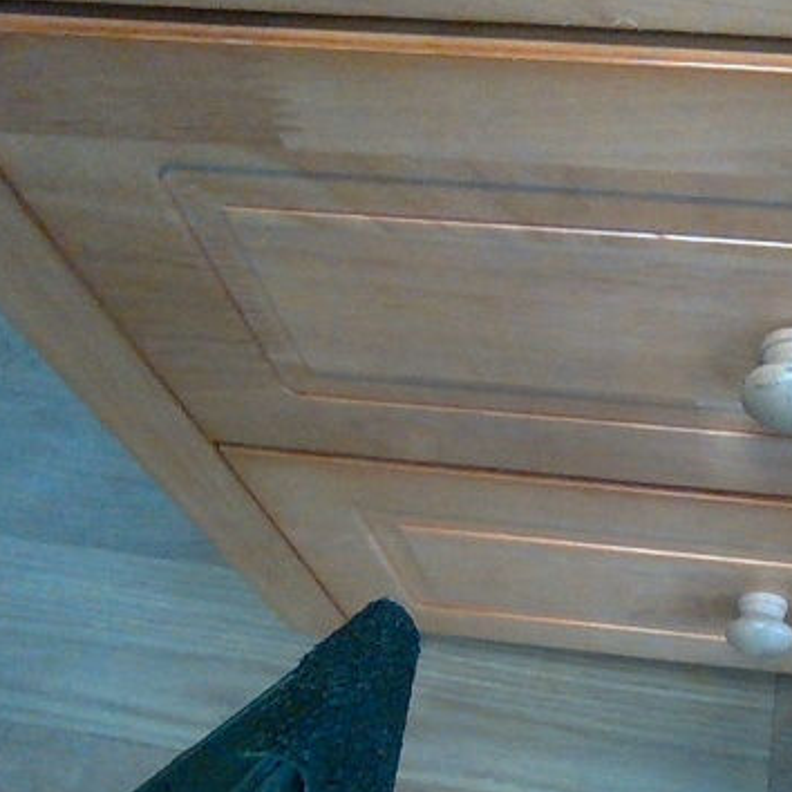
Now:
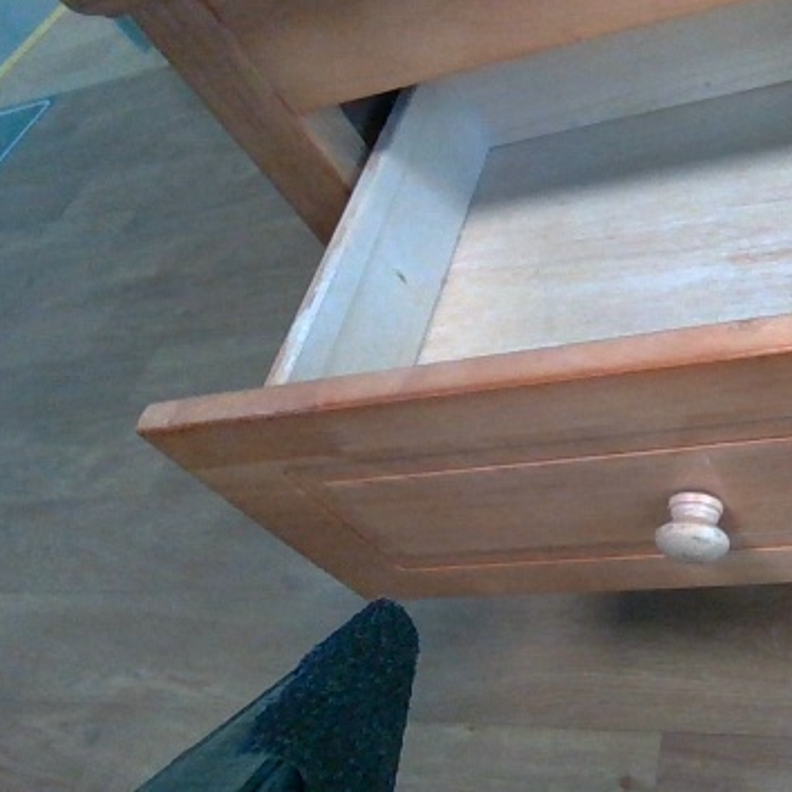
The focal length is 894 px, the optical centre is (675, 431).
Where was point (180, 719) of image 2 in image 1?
out of view
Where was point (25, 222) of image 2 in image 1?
out of view
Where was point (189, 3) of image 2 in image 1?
out of view
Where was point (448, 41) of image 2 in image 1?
out of view
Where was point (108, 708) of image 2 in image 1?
out of view
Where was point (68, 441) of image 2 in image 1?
out of view
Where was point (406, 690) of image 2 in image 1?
on the gripper
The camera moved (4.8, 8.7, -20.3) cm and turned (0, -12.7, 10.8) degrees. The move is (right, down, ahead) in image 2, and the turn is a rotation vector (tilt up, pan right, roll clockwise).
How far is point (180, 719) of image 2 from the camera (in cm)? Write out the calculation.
Same point in image 1: out of view, so can't triangulate
Depth ≈ 76.9 cm
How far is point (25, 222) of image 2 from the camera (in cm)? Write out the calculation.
Same point in image 1: out of view, so can't triangulate
Depth ≈ 149.2 cm
